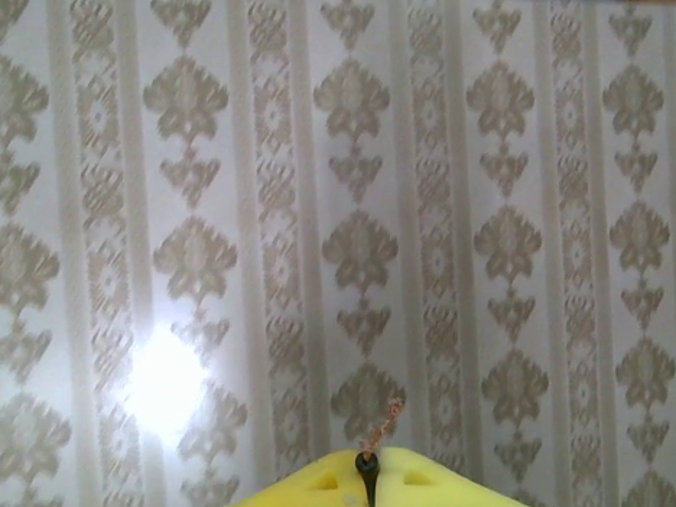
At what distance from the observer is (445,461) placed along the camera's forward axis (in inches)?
19.91

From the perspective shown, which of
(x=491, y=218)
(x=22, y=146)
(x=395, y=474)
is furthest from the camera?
(x=491, y=218)

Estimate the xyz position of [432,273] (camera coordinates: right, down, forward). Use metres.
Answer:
(0.086, 0.019, 0.509)

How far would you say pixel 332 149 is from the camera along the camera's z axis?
0.50 metres

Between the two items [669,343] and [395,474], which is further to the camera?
[669,343]

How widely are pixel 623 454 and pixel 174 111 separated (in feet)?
1.73

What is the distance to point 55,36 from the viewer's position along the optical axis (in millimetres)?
467

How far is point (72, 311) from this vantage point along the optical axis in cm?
46.2

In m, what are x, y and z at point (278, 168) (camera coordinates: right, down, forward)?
(-0.051, -0.073, 0.491)

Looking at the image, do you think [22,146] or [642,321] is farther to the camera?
[642,321]

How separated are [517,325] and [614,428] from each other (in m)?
0.15

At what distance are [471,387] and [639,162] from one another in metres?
0.28

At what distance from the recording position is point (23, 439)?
1.486 feet

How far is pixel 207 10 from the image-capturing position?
0.49m

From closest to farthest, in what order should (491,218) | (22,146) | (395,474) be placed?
(395,474), (22,146), (491,218)

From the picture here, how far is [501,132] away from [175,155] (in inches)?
11.56

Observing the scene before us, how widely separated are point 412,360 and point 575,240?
19.7 cm

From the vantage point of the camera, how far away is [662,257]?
0.55 meters

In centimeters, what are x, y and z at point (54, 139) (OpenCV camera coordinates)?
(-22.8, -9.1, 46.4)

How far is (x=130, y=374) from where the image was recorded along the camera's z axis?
0.47m

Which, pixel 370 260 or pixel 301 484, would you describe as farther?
pixel 370 260

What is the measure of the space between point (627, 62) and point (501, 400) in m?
0.35

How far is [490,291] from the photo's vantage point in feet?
1.70
